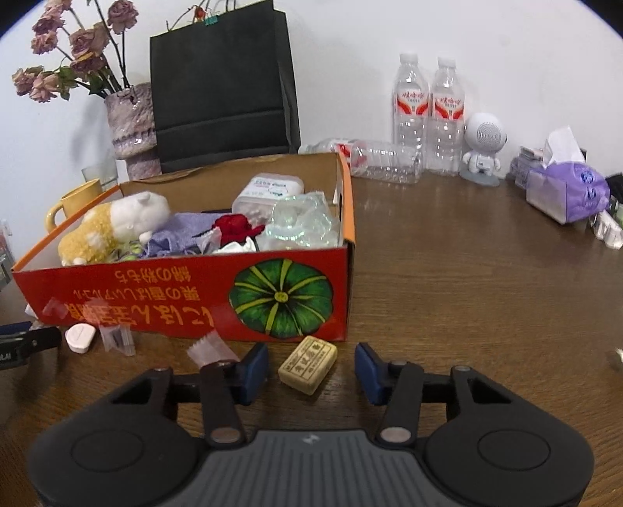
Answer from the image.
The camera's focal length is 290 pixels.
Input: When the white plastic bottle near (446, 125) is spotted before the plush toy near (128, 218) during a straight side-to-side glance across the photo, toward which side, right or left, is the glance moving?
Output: left
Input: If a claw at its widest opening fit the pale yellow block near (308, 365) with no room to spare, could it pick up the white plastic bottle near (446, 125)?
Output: no
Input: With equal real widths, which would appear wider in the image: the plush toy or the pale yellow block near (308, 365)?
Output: the pale yellow block
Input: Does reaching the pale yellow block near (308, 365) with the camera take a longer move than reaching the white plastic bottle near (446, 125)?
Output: no
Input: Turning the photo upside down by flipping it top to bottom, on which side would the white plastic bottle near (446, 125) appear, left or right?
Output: right
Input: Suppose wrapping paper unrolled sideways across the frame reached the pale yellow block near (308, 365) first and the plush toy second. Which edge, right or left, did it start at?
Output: right
